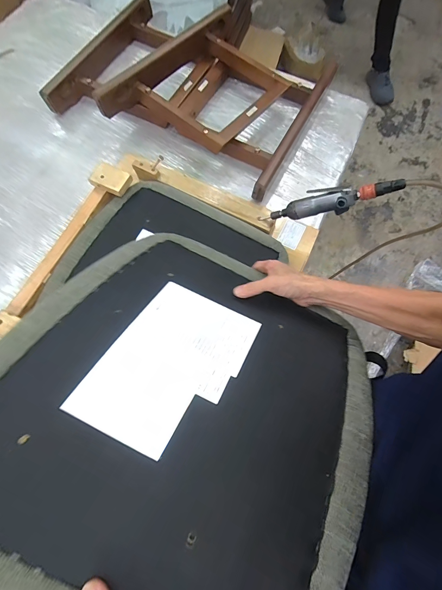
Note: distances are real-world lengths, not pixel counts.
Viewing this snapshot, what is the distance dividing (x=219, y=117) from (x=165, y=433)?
810 millimetres

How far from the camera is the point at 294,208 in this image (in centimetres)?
61.7

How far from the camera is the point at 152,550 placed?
29.4cm

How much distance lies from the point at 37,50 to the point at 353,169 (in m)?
1.511

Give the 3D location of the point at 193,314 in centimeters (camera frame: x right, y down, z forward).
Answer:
(-3.8, 2.7, 44.9)

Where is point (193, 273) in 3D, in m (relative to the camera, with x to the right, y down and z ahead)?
(-0.044, -0.036, 0.507)

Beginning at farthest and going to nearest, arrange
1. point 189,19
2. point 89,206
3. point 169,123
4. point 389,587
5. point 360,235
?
point 360,235, point 189,19, point 169,123, point 89,206, point 389,587

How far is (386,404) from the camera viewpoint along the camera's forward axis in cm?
36.6

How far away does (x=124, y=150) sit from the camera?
81.4cm

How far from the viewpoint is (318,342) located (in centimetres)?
45.7

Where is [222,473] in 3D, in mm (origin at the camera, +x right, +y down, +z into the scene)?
(3, 190, 337)

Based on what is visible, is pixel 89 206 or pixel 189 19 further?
pixel 189 19

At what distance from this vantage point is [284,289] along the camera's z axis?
45.9 cm

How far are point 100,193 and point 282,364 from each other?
0.536m

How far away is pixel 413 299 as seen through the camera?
1.310 feet

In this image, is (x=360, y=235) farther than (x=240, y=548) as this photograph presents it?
Yes

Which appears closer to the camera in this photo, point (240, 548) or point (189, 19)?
point (240, 548)

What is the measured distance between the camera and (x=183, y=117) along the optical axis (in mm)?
736

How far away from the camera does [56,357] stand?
0.392 m

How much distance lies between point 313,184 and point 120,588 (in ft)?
2.649

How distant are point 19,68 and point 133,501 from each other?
1139 mm

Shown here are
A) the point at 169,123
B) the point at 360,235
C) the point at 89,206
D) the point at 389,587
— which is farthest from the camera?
the point at 360,235

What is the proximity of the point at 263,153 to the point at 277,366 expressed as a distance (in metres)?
0.565
